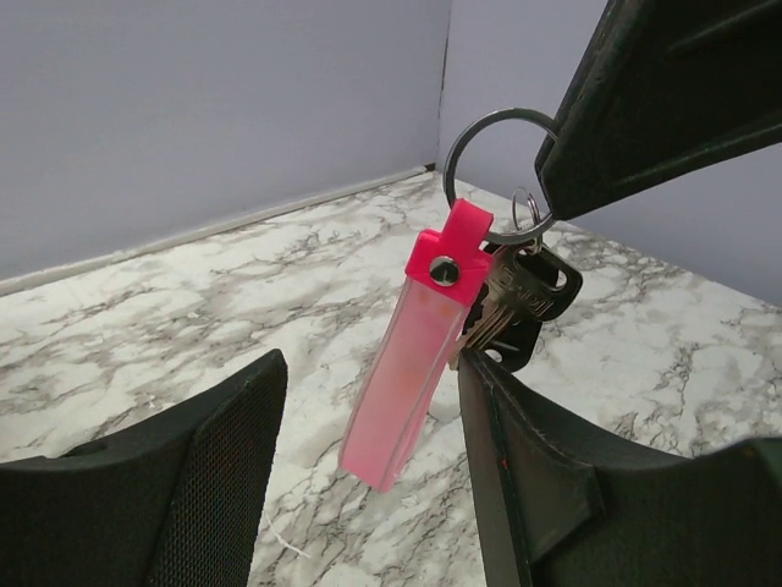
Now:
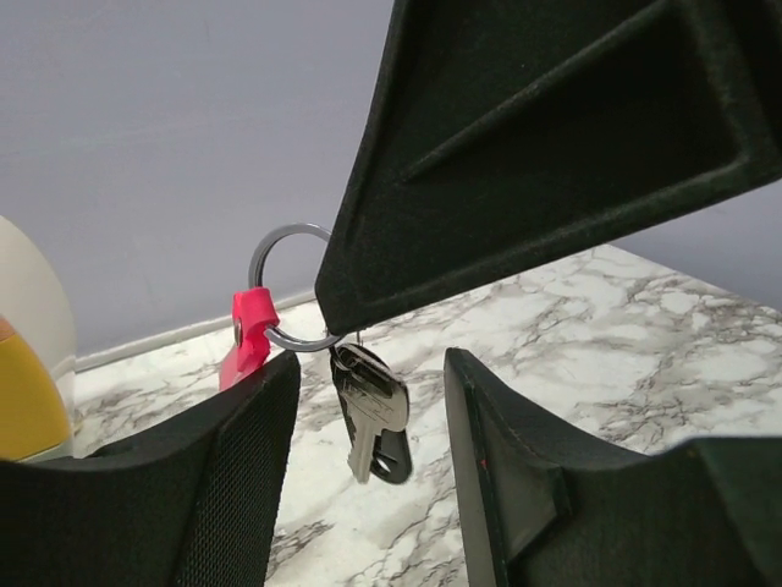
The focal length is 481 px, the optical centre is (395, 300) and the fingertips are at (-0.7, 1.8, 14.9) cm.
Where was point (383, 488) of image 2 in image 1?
[299, 414]
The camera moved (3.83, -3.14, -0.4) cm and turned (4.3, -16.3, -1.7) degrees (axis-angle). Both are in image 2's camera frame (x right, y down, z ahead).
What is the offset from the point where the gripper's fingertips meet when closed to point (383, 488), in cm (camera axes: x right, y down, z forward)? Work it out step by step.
Same point in image 1: (299, 414)
Lens distortion: small
With the camera's turn undone = (299, 414) rotated by (-4.3, 16.3, 1.7) degrees = (433, 450)
Shift in x = 433 − 383 = 50 px
Pixels from centre = 433 − 395 = 38 px
Depth = (focal length × move right − pixels from centre × move ahead) ÷ shift = (481 × 3.83 − 38 × (-0.4)) ÷ 50 = (1842.23 − (-15.2)) ÷ 50 = 1857.43 ÷ 50 = 37.1 cm
Right of the camera = (x − centre x) × depth ÷ focal length = (383 − 395) × 37.1 ÷ 481 = -0.9 cm
Down from the camera = (y − centre y) × depth ÷ focal length = (488 − 300) × 37.1 ÷ 481 = 14.5 cm
Offset = (right, down, depth) − fingertips = (-0.9, 14.5, 37.1) − (-0.7, 1.8, 14.9) = (-0.2, 12.7, 22.2) cm
Between the fingers? no
